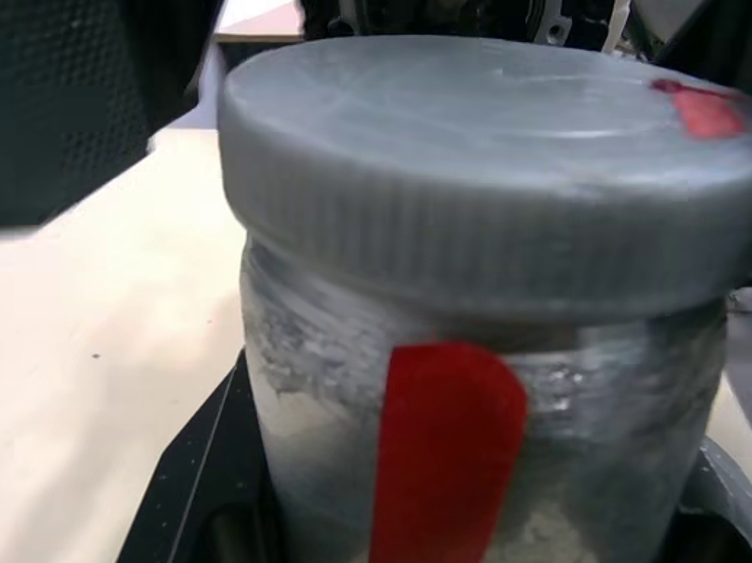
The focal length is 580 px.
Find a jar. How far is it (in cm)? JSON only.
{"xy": [529, 203], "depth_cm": 4.8}
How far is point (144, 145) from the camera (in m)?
0.069
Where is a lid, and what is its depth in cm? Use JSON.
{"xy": [404, 208], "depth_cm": 5.0}
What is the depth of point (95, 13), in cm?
6.0
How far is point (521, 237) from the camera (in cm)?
4.9
